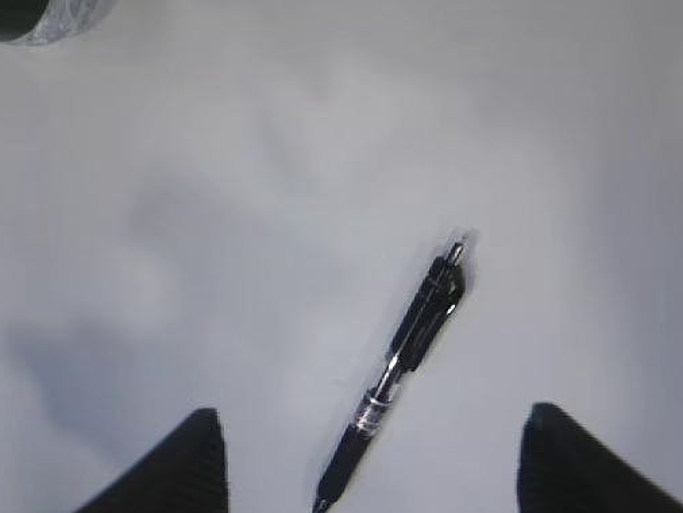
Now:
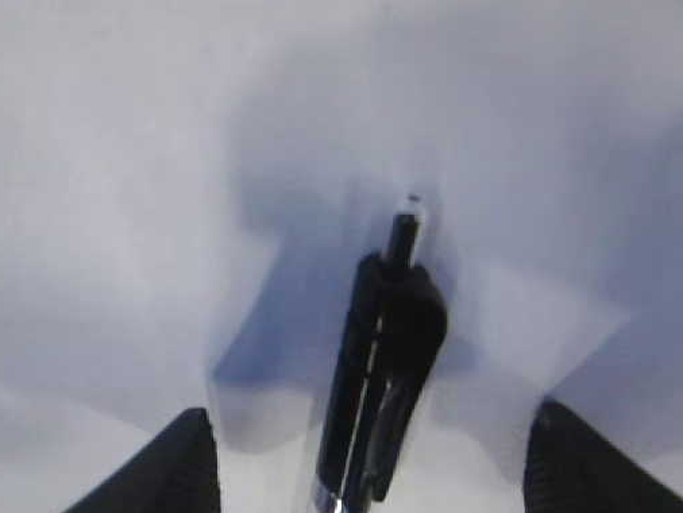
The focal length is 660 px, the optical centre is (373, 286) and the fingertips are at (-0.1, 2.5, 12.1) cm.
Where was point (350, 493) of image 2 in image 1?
[402, 356]
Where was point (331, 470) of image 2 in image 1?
[397, 342]
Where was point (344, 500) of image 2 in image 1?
[399, 358]
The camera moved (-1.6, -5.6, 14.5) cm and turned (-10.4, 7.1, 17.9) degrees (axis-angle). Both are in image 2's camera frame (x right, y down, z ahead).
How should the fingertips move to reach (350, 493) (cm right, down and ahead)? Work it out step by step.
In image 1: (402, 356)
Lens distortion: small
Without the rotation = (402, 356) rotated by (10.4, -7.1, -17.9) degrees = (323, 238)
Parallax in y = 238 - 493 = -255 px
Pixels from centre = 238 - 286 = -48 px
Depth = (focal length * move down - pixels from centre * move ahead) / parallax = (660 * (-5.6) - (-48) * 14.5) / (-255) = (-3696 - (-696)) / (-255) = -3000 / (-255) = 11.8 cm
Right of the camera = (x - centre x) * depth / focal length = (350 - 373) * 11.8 / 660 = -0.4 cm
Down from the camera = (y - centre y) * depth / focal length = (493 - 286) * 11.8 / 660 = 3.7 cm
From the fingertips = (right, down, depth) - fingertips = (-0.4, 3.7, 11.8) - (-0.1, 2.5, 12.1) = (-0.3, 1.2, -0.3) cm
Would the fingertips close on that exact spot? yes
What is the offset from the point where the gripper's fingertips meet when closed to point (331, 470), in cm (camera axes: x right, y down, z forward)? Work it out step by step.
In image 1: (397, 342)
Lens distortion: small
Without the rotation = (397, 342) rotated by (10.4, -7.1, -17.9) degrees = (314, 226)
Parallax in y = 226 - 470 = -244 px
Pixels from centre = 226 - 286 = -60 px
Depth = (focal length * move down - pixels from centre * move ahead) / parallax = (660 * (-5.6) - (-60) * 14.5) / (-244) = (-3696 - (-870)) / (-244) = -2826 / (-244) = 11.6 cm
Right of the camera = (x - centre x) * depth / focal length = (331 - 373) * 11.6 / 660 = -0.7 cm
Down from the camera = (y - centre y) * depth / focal length = (470 - 286) * 11.6 / 660 = 3.2 cm
From the fingertips = (right, down, depth) - fingertips = (-0.7, 3.2, 11.6) - (-0.1, 2.5, 12.1) = (-0.6, 0.7, -0.5) cm
Would the fingertips close on that exact spot? yes
